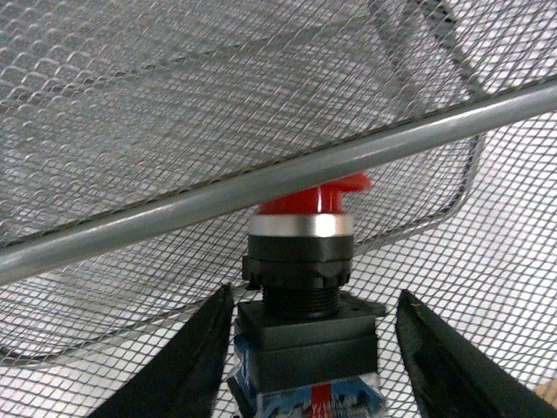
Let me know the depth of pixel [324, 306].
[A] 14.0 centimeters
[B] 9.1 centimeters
[B] 9.1 centimeters
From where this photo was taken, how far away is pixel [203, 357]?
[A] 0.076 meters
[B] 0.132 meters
[A] 0.076 meters
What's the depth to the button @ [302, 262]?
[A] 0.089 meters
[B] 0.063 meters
[A] 0.089 meters
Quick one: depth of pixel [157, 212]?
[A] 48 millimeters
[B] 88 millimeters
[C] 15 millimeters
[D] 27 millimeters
[B] 88 millimeters
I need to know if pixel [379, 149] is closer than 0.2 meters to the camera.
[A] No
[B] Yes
[B] Yes
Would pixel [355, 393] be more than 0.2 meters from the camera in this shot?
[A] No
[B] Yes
[A] No
